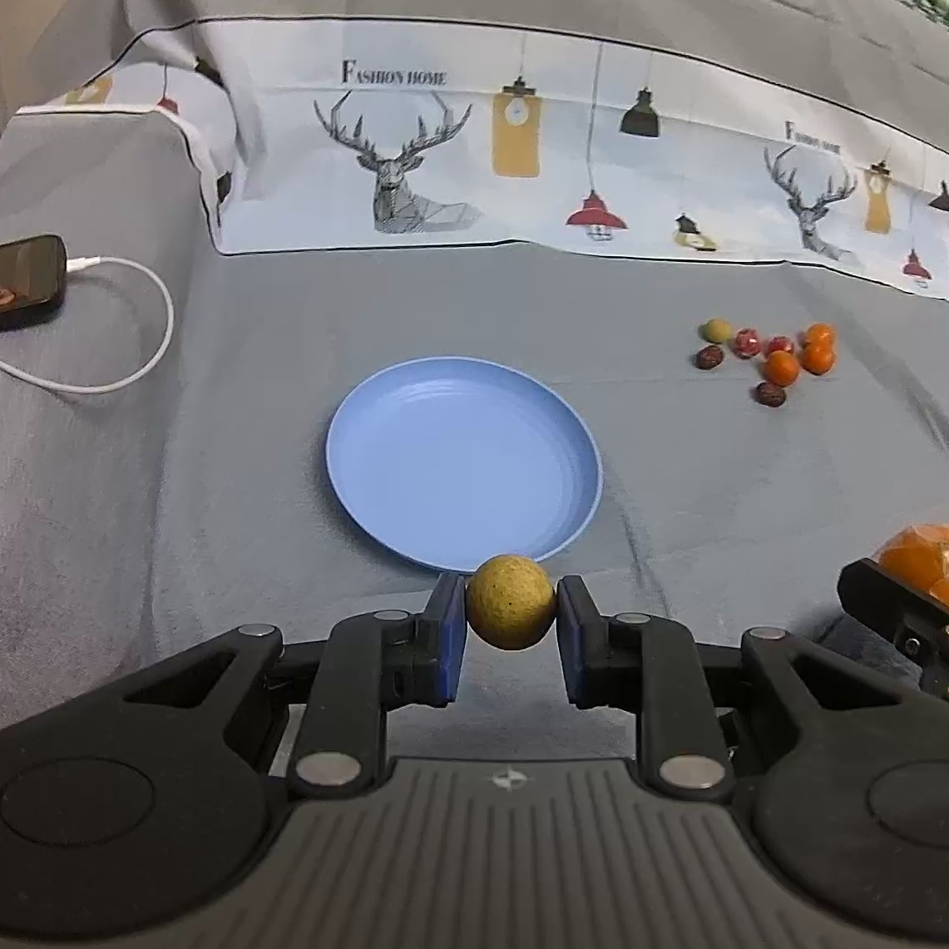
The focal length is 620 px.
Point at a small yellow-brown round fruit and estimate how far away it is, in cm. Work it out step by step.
Position in the image: (511, 595)
Endpoints: (510, 555), (510, 649)
Apparent span = 649 - 555 = 94 px
Actual span ≈ 2.1 cm
Depth = focal length * actual span / apparent span = 620 * 2.1 / 94 = 13.9 cm
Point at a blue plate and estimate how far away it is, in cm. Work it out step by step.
Position in the image: (456, 460)
Endpoints: (333, 485), (592, 439)
Apparent span = sqrt((592 - 333)^2 + (485 - 439)^2) = 263 px
Actual span ≈ 19.8 cm
Depth = focal length * actual span / apparent span = 620 * 19.8 / 263 = 46.7 cm
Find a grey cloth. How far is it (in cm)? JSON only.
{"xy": [58, 543], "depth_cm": 24.7}
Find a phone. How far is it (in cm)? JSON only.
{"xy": [2, 288], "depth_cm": 25.7}
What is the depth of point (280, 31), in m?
0.554
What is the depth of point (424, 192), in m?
0.680
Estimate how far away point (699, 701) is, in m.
0.076
